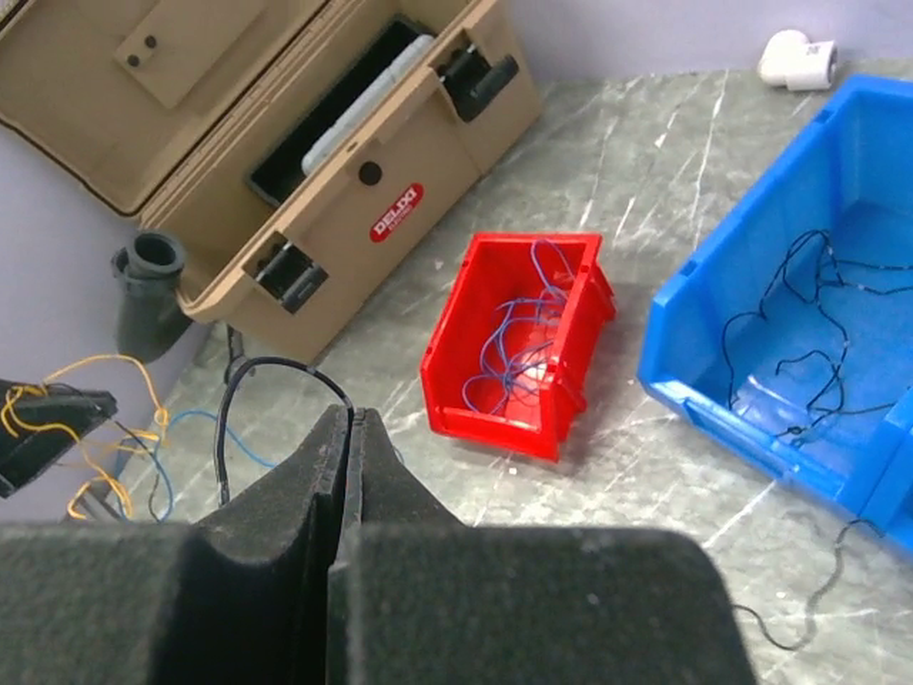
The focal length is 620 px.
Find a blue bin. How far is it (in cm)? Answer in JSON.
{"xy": [858, 200], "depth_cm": 46.2}
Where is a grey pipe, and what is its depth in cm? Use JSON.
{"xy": [149, 263], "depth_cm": 57.8}
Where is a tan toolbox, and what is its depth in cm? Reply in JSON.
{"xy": [177, 96], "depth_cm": 72.8}
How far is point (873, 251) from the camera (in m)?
0.446
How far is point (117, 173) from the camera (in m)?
0.741
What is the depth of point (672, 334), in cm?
41.7
